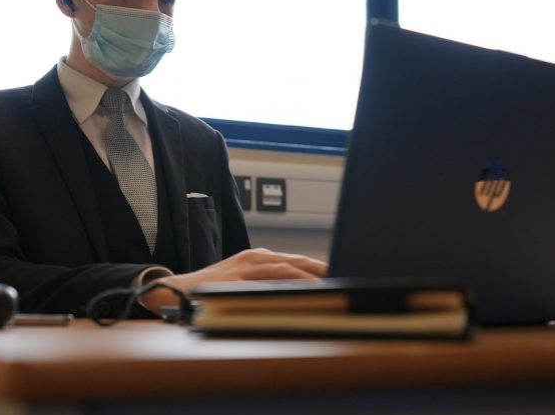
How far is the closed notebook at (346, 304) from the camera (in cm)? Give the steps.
Edges: (188, 306), (470, 310)
True span ≈ 21.0 cm
Span in pixels = √((470 − 188)² + (310 − 306)²) = 282 px
Focal length ≈ 910 px
Depth = focal length × true span / span in pixels = 910 × 21.0 / 282 = 67.8 cm
